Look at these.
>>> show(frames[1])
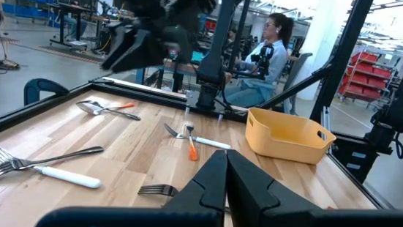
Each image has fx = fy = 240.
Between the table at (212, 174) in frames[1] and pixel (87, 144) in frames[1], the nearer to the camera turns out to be the table at (212, 174) in frames[1].
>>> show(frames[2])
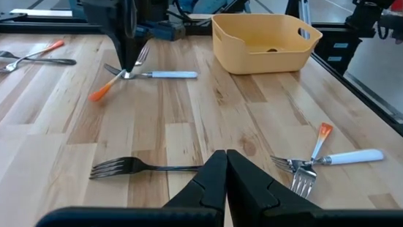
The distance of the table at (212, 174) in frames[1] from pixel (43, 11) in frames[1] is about 652.5cm.
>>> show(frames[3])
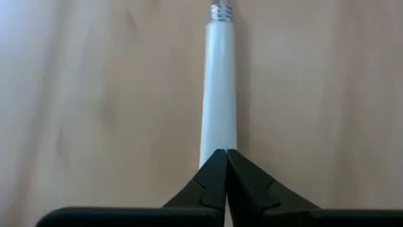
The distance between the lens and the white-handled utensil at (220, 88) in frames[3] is 10.9cm.
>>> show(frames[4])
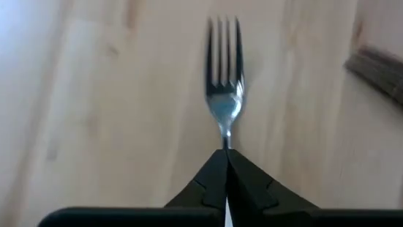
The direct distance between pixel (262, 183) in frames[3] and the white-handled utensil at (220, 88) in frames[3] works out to 5.1cm.
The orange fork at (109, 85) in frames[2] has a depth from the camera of 40.3cm.
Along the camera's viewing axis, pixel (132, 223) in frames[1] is 3.4cm out.
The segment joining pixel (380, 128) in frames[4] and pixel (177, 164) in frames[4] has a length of 12.0cm.
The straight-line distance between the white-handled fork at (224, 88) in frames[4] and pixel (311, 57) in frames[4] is 5.6cm.
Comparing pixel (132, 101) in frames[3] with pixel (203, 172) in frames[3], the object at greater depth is pixel (132, 101) in frames[3].
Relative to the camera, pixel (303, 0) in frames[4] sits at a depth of 14.3cm.
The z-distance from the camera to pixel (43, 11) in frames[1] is 517.8cm.
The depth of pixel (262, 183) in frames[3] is 7.1cm.
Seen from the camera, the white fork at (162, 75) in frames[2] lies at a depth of 44.6cm.
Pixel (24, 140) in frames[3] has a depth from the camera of 12.1cm.
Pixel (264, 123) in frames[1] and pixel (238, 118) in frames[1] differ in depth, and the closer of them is pixel (264, 123) in frames[1].
